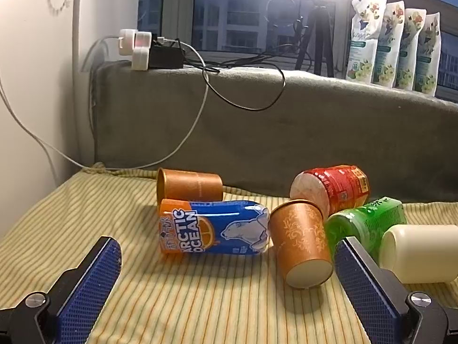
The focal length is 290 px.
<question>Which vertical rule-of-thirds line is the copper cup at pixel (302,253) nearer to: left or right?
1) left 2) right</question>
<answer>2</answer>
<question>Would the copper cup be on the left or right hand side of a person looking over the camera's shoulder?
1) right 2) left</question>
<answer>1</answer>
